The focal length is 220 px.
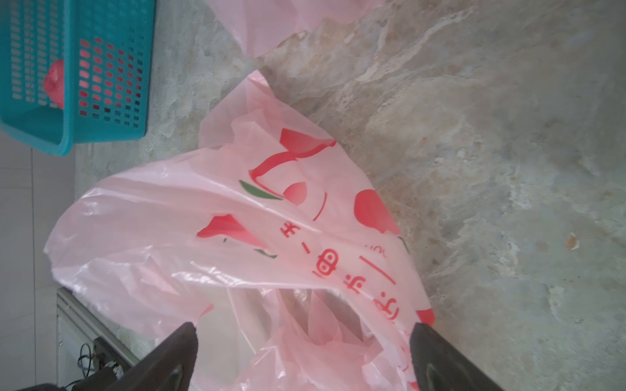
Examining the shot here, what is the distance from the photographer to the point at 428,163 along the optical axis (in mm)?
195

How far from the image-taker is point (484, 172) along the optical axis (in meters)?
0.179

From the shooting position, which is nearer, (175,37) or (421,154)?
(421,154)

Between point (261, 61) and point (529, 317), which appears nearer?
point (529, 317)

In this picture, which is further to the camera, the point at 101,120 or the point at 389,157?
the point at 101,120

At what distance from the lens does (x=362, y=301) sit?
0.420 feet

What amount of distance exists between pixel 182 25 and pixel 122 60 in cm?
9.9

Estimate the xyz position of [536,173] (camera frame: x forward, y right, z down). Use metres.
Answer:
(0.165, 0.176, -0.023)

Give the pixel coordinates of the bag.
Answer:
(270, 236)

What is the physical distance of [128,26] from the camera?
31.6 centimetres

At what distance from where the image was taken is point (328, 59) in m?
0.229

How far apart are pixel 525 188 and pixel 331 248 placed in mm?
162

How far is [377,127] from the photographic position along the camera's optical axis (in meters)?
0.212

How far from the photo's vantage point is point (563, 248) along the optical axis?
16.2 centimetres

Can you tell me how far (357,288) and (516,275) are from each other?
14.6cm

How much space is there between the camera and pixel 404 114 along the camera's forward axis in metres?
0.201

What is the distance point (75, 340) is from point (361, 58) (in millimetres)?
856

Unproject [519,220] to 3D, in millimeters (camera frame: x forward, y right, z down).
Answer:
(171, 169, 11)
